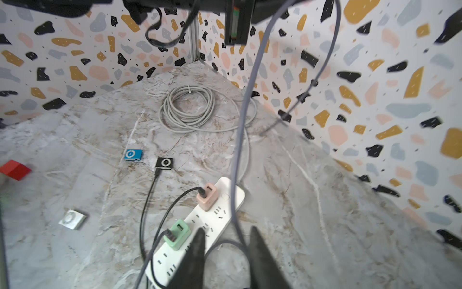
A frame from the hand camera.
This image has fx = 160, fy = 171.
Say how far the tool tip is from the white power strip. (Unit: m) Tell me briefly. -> Something like 0.271 m.
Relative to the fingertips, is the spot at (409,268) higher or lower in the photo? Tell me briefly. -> In the photo, the spot at (409,268) appears lower than the fingertips.
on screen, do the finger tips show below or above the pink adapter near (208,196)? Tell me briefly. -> The finger tips appear below the pink adapter near (208,196) in the image.
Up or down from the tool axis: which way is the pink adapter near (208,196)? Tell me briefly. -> Move down.
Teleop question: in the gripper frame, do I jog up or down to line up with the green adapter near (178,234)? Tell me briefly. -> Shift down.
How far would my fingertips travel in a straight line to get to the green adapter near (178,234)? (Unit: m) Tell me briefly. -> roughly 0.225 m
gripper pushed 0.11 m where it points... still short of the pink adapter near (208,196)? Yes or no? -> Yes
